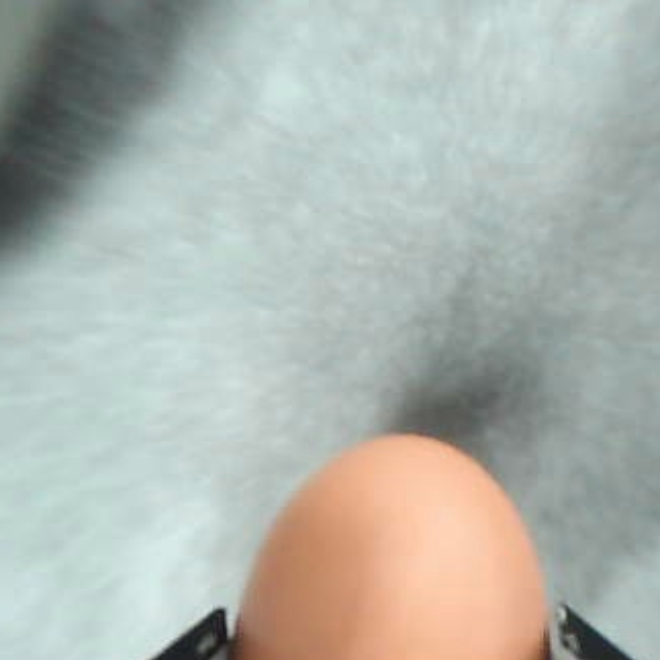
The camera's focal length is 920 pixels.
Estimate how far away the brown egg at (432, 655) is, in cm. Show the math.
True span ~ 3.9 cm
Opposite edges: (233, 655), (544, 655)
Span in pixels = 544 - 233 = 311 px
Distance = focal length * true span / span in pixels = 920 * 3.9 / 311 = 11.5 cm
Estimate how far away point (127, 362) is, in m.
0.17
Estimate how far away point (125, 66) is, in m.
0.16
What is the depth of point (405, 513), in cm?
11.3
